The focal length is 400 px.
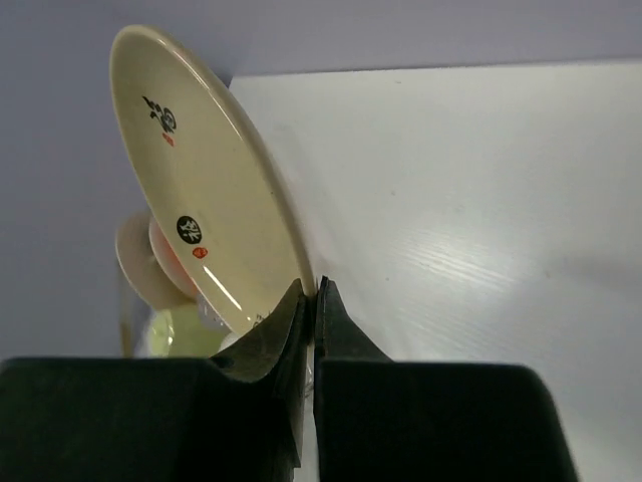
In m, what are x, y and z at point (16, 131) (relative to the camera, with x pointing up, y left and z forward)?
(0.173, 0.503, 0.627)

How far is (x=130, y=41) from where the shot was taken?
144mm

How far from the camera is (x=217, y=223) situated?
20.8cm

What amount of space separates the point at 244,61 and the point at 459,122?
437 mm

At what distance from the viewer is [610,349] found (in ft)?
0.902

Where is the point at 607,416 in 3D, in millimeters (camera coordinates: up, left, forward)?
(-122, -191, 268)

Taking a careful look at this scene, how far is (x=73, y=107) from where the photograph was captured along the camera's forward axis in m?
0.667

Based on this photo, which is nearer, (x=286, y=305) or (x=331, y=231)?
(x=286, y=305)

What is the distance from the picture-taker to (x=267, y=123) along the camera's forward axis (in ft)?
2.128

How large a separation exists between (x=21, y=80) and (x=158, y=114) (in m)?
0.624

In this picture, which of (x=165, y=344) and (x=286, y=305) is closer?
(x=286, y=305)

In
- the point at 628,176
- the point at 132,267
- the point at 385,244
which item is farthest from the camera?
the point at 132,267

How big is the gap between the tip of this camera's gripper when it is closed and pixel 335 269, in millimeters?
323

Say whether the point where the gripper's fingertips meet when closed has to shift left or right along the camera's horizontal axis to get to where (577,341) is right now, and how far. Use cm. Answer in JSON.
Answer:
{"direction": "right", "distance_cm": 18.9}

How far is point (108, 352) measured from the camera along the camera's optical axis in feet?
2.680

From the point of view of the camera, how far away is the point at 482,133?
381mm

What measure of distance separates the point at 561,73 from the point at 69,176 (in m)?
0.748

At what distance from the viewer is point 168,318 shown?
441 mm

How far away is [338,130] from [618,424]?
41.7 centimetres

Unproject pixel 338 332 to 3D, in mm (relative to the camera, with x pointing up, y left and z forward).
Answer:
(-22, -2, 92)

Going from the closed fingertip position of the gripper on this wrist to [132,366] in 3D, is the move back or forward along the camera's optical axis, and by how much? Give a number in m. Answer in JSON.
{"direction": "back", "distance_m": 0.115}

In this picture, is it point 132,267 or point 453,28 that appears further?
point 132,267

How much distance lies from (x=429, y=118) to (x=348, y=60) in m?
0.153

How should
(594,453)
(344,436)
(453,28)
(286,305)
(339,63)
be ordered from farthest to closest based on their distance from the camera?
1. (339,63)
2. (453,28)
3. (594,453)
4. (286,305)
5. (344,436)

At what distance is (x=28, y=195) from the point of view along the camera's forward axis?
2.164ft

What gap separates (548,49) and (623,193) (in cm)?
13.5

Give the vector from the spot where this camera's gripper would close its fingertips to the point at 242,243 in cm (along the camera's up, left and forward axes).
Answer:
(1.6, 3.8, 4.9)
